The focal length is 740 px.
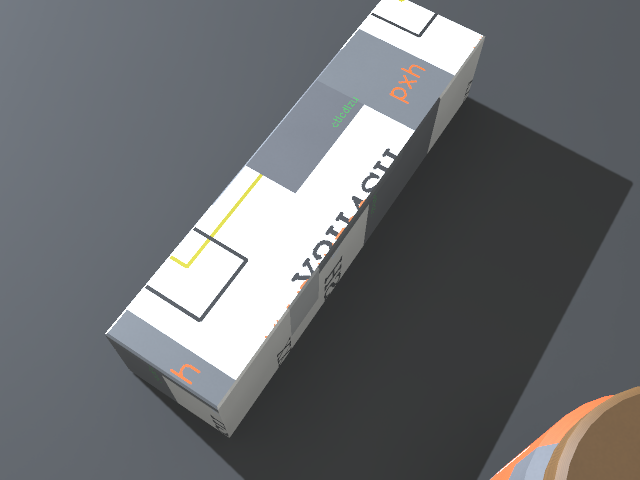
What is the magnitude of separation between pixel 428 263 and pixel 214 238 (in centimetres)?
9.2

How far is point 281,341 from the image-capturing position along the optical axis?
0.27m

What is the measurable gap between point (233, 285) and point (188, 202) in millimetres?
74

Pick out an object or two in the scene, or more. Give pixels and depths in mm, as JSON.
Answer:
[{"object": "box", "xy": [297, 215], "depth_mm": 269}]

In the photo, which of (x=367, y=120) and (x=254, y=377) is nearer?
(x=254, y=377)

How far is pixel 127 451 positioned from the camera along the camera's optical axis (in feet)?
0.88

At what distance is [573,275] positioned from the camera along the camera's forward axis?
0.997ft

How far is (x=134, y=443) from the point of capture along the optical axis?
27.1 cm

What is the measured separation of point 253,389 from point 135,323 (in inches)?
1.91

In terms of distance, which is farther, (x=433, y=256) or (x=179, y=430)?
(x=433, y=256)

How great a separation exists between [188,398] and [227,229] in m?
0.06

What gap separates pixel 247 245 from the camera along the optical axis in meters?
0.26

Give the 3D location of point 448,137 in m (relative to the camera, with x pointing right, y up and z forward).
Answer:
(0.058, 0.046, 0.335)

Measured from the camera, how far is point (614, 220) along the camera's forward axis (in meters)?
0.32

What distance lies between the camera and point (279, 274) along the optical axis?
258 millimetres

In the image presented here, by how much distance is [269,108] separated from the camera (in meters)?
0.34

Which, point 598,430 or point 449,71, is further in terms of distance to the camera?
point 449,71

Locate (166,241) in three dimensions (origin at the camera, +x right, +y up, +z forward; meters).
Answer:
(-0.064, -0.001, 0.309)
